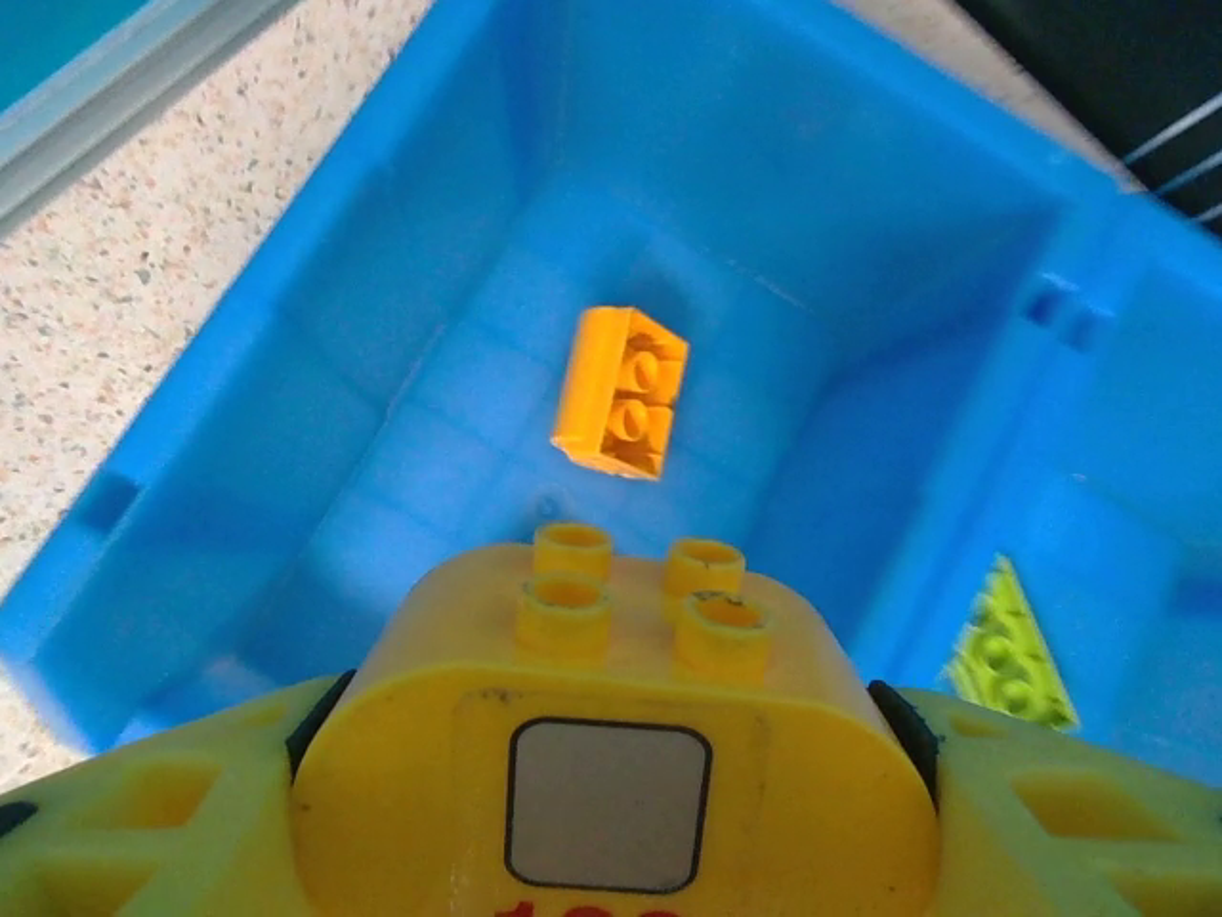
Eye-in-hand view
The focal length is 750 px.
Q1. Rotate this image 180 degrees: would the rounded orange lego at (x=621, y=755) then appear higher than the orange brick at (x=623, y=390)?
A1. Yes

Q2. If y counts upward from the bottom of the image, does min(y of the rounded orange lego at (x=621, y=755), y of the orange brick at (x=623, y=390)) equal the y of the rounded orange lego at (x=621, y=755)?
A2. Yes

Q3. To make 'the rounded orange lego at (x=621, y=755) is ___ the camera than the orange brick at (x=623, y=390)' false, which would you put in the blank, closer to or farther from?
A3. Farther from

